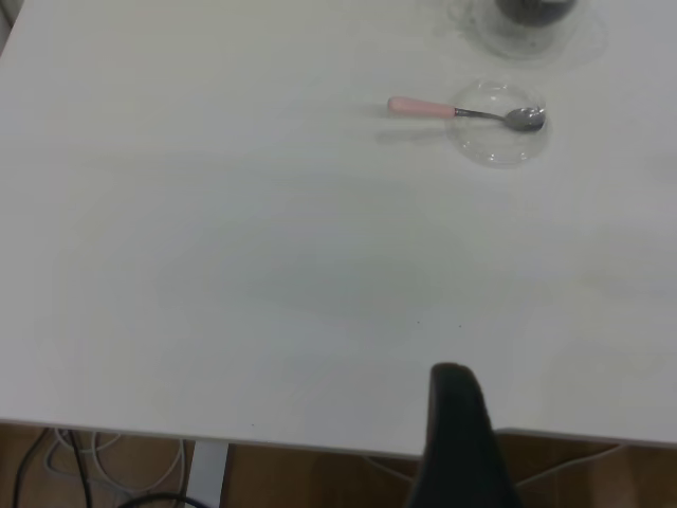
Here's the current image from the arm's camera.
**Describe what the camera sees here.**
The view looks down on a mostly empty white tabletop, with a small utensil resting across a clear round dish near the far side. A clear, round item with something dark in it is partly cut off at the top edge. A dark gripper part reaches in from the bottom, and cables lie on the brown floor beyond the table's near edge.

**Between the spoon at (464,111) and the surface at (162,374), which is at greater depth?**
spoon at (464,111)

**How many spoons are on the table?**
Just one

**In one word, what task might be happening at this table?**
Tableware-arranging

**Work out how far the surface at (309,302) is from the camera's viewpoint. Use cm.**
49.5

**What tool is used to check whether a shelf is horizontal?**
A spirit level

